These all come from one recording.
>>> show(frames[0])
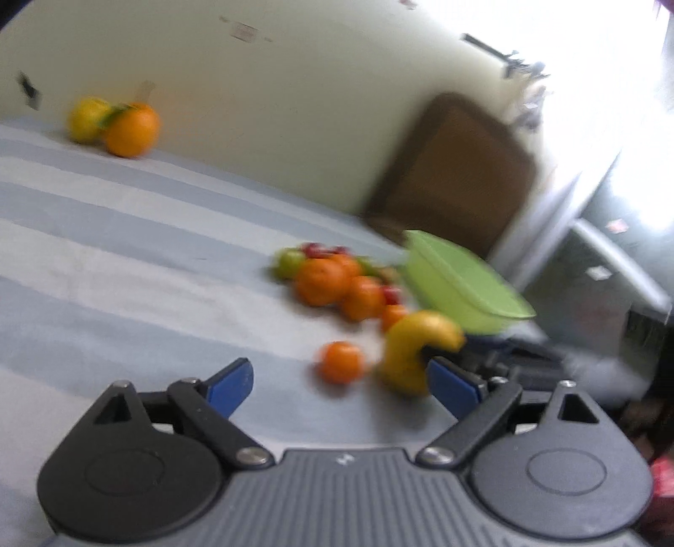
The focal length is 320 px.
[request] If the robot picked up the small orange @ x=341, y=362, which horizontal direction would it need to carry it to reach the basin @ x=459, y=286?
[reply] right
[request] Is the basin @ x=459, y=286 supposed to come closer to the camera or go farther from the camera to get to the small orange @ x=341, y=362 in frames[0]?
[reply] closer
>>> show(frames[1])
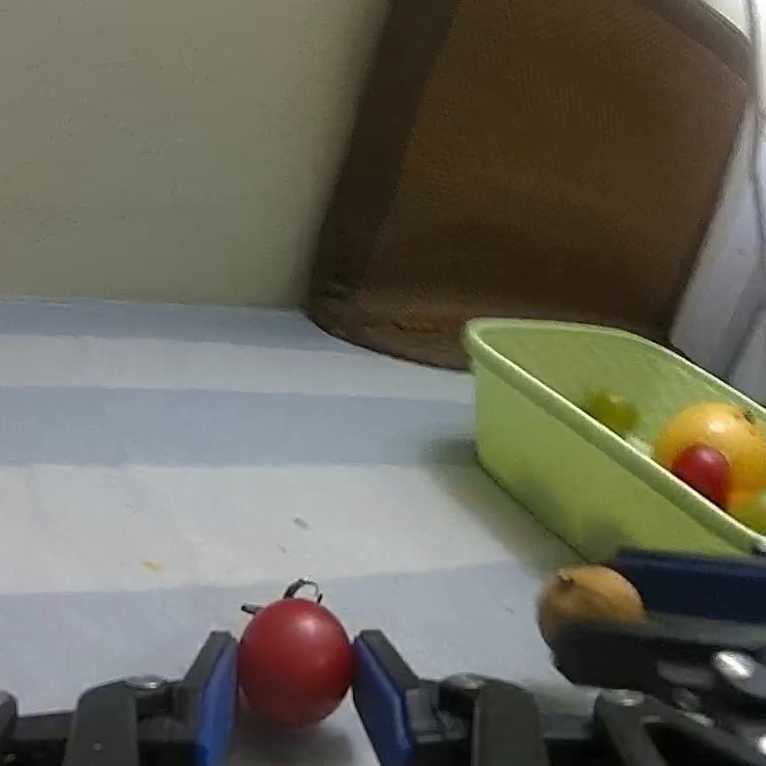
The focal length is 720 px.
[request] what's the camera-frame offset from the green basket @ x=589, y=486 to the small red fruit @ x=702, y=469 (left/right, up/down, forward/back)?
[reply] right by 5.5 centimetres; up by 0.7 centimetres; forward by 0.9 centimetres
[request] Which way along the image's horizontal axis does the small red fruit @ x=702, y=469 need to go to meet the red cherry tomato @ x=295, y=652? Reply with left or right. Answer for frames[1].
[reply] left
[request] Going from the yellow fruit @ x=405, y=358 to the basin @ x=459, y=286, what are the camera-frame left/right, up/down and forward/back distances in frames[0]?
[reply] right by 7.9 centimetres; up by 5.3 centimetres; forward by 9.8 centimetres
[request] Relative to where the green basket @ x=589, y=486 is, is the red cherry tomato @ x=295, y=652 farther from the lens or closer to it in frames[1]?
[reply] closer
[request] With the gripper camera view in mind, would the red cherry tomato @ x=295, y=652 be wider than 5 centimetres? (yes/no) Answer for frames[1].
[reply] no
